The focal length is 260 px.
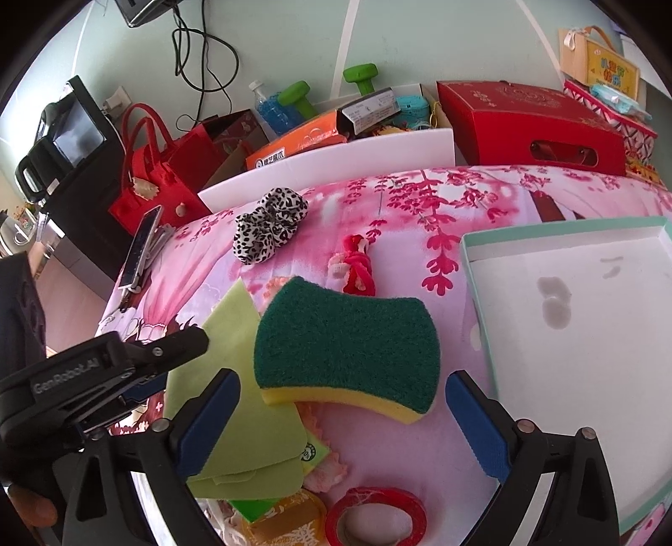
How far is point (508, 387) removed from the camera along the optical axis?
132 mm

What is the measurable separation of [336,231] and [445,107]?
0.406 meters

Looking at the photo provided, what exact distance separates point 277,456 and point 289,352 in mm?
57

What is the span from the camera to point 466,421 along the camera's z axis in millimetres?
85

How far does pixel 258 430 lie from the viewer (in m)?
0.120

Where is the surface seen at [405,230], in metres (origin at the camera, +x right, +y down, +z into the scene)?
(0.060, -0.061, 0.228)

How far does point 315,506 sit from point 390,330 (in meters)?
0.119

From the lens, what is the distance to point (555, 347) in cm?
12.9

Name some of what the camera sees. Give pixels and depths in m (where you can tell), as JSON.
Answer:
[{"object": "white tray", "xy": [588, 336]}, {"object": "green-topped sponge", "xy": [349, 336], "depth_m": 0.135}]

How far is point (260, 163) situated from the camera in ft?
1.289

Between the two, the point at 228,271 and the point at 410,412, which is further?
the point at 228,271

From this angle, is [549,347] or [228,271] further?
[228,271]

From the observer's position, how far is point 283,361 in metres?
0.121

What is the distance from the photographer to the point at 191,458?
0.062 m

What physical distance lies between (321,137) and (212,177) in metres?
0.255

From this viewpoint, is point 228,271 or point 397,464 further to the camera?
point 228,271

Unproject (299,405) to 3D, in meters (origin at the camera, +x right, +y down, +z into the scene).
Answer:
(-0.028, 0.075, 0.165)

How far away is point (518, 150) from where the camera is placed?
10.57 inches
